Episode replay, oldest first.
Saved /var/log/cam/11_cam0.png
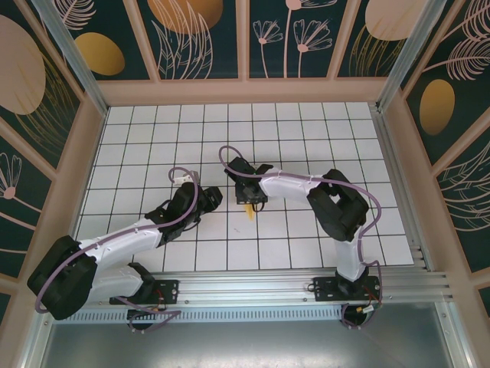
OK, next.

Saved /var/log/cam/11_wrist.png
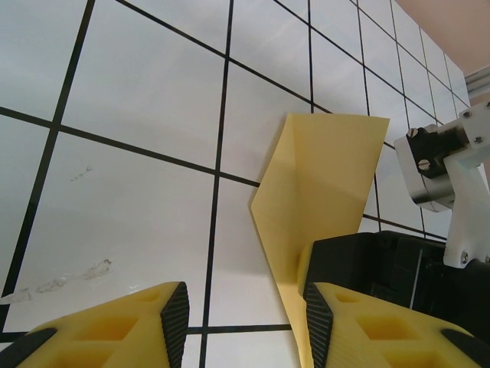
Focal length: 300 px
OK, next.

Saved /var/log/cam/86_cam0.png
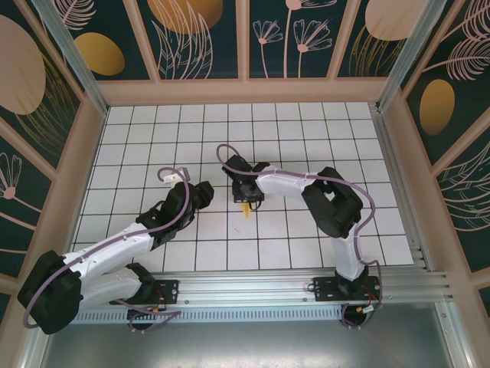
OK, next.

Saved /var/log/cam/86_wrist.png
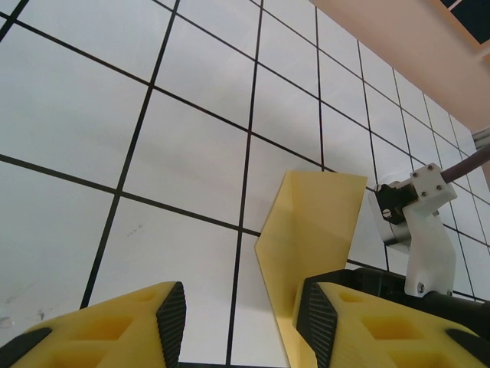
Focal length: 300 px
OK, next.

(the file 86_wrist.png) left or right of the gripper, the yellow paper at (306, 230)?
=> right
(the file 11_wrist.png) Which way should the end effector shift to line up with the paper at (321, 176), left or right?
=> right
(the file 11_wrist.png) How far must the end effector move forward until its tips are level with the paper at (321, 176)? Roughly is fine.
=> 16 cm
